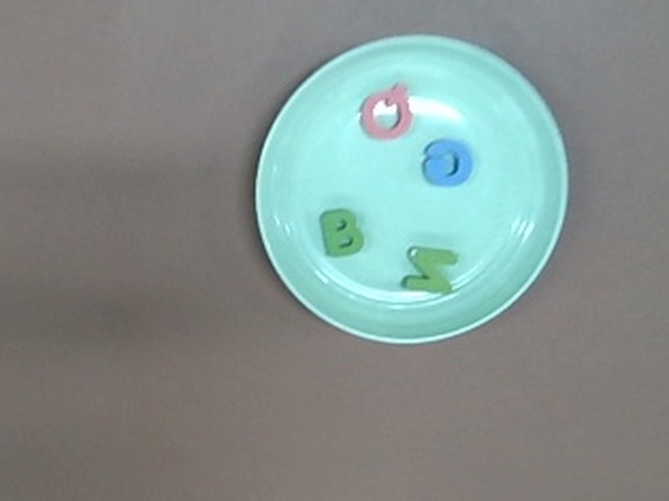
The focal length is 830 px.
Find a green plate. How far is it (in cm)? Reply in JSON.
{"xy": [412, 167], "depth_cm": 54.5}
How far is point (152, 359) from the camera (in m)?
0.58
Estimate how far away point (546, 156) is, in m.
0.53
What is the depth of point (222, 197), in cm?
55.7
